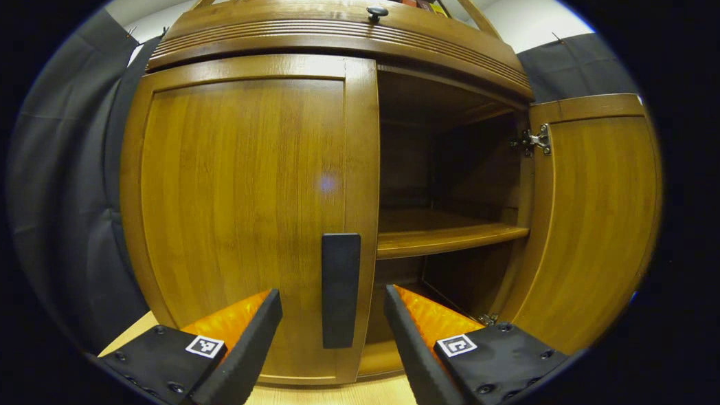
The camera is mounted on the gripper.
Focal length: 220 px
- camera-to-point at (250,351) distance: 7.1cm
- lens-to-point at (320,47) distance: 16.6cm
- the point at (217,193)-the point at (392,99) closer to camera: the point at (217,193)
- est. distance the point at (320,47) to the point at (217,193): 19.2cm
